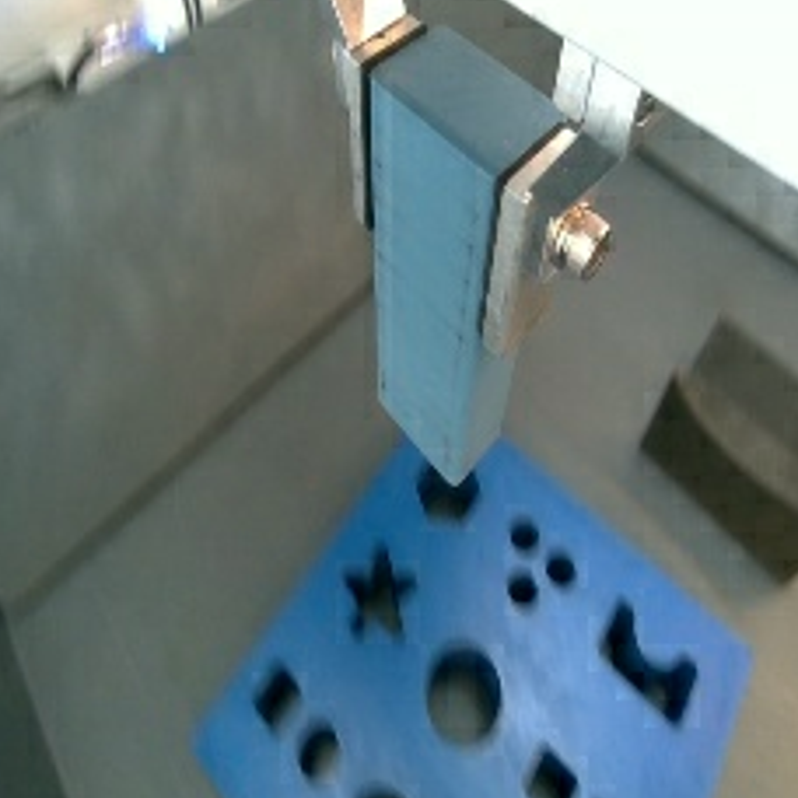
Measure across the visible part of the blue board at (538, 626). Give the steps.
True span ≈ 25.8 cm
Edges: (274, 626), (719, 626)
Apparent span = 719 - 274 = 445 px
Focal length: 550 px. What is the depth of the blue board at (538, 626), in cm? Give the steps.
Depth = focal length * true span / apparent span = 550 * 25.8 / 445 = 31.9 cm
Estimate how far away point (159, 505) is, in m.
0.41
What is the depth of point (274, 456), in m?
0.43
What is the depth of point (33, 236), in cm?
36.3
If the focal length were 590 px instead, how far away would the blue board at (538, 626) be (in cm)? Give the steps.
Depth = focal length * true span / apparent span = 590 * 25.8 / 445 = 34.2 cm
